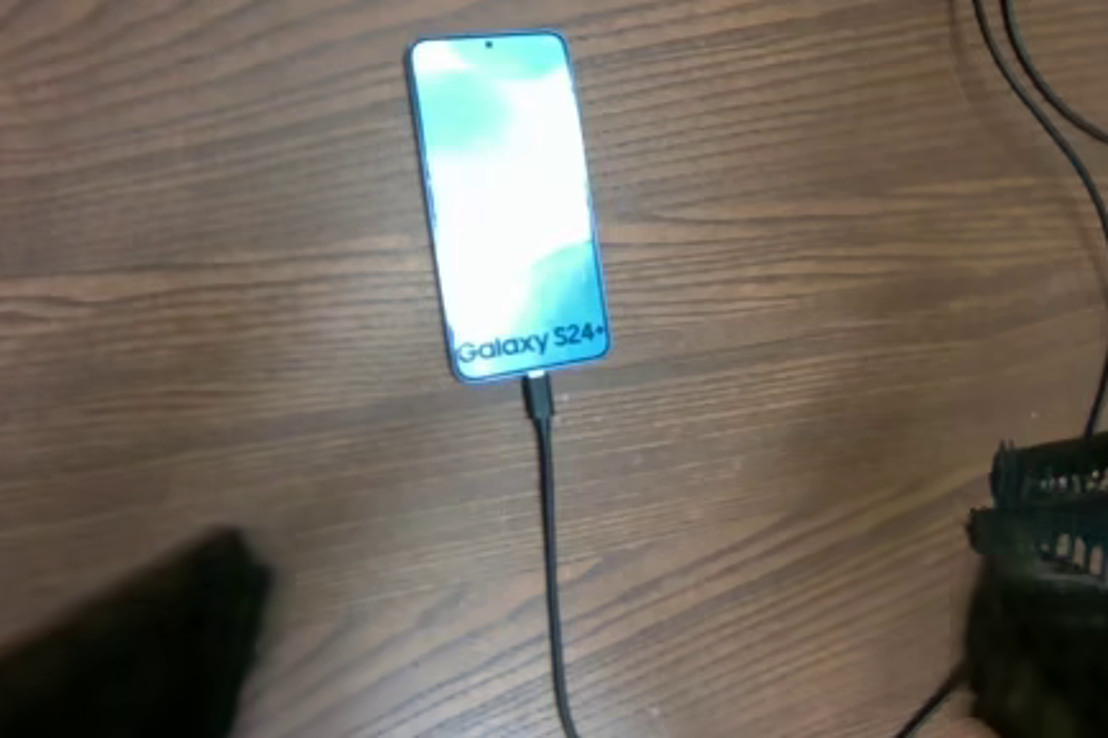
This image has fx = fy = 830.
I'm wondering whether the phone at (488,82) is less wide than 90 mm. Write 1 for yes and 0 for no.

1

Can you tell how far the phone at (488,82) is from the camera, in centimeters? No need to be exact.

About 38 cm.

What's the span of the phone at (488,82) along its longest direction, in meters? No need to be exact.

Estimated 0.16 m.

